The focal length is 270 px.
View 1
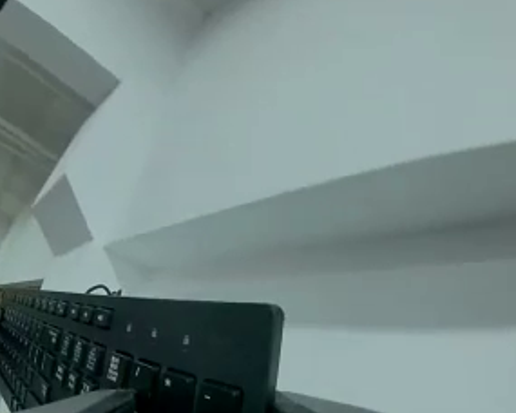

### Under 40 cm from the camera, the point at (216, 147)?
no

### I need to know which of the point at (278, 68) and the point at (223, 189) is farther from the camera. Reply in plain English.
The point at (278, 68), I'd say.

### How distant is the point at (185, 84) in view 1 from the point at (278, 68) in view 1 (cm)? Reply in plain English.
They're about 51.6 cm apart.

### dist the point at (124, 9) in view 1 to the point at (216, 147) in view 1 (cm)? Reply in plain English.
Straight line: 107.3 cm.

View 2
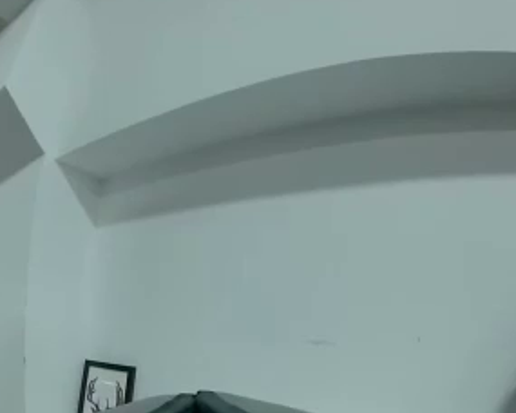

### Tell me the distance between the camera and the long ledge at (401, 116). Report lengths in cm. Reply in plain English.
55.5 cm.

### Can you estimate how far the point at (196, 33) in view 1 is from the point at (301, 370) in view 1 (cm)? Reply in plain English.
I get 172.1 cm.

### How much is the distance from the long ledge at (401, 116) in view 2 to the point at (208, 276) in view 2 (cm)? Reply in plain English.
51.8 cm

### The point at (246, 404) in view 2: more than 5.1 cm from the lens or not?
yes

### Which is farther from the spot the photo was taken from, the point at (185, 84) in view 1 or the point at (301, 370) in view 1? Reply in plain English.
Probably the point at (185, 84) in view 1.

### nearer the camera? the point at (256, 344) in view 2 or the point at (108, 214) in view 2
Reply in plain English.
The point at (256, 344) in view 2 is nearer the lens.

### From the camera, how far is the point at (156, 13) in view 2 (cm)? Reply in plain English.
It's 64.8 cm away.

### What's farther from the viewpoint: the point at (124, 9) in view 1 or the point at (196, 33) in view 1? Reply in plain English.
The point at (196, 33) in view 1 is deeper.

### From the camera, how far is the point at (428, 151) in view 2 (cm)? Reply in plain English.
Its depth is about 52.0 cm.

